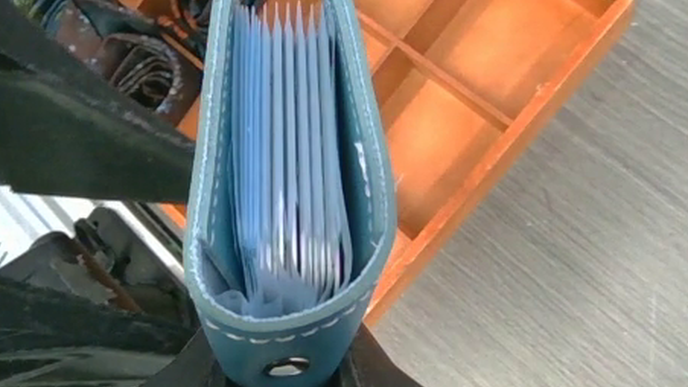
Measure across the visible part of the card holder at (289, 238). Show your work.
Physical size ≈ 2.9 cm
Edges: (191, 216), (395, 236)
Size in the image = √((395 - 191)² + (236 - 216)²) = 205 px
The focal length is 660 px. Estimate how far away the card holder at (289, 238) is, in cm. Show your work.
Distance = focal length · physical size / size in the image = 660 · 2.9 / 205 = 9.3 cm
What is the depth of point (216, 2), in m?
0.115
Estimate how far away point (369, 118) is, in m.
0.101
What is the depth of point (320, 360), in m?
0.097
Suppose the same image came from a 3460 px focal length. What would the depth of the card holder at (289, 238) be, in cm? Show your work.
Distance = focal length · physical size / size in the image = 3460 · 2.9 / 205 = 48.9 cm
